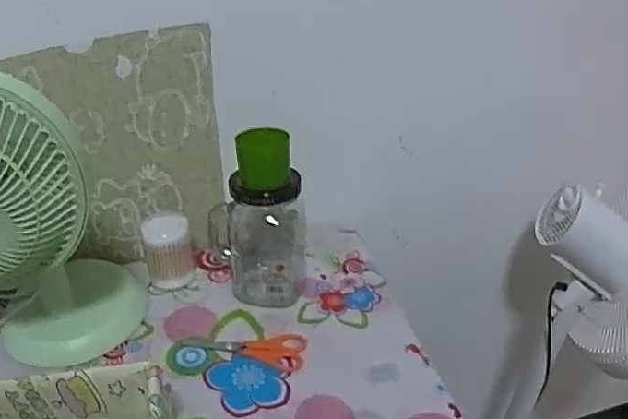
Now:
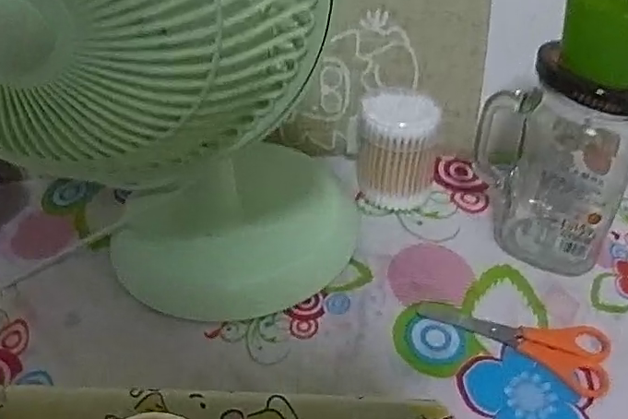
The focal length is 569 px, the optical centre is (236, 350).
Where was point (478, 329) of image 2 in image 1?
[217, 347]
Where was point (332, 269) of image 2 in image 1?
[130, 327]
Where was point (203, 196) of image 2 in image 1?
[51, 295]
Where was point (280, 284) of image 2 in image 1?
[99, 339]
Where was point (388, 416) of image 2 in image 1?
[131, 371]
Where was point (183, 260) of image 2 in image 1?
[43, 335]
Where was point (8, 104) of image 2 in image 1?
out of view
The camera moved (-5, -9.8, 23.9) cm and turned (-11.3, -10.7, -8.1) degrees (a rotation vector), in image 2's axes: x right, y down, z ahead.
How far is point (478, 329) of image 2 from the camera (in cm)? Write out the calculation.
Match in image 1: (217, 347)
Lens distortion: too large to triangulate
Depth: about 32.2 cm
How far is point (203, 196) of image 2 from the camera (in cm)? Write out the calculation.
Match in image 1: (51, 295)
Lens distortion: too large to triangulate
Depth: about 35.4 cm
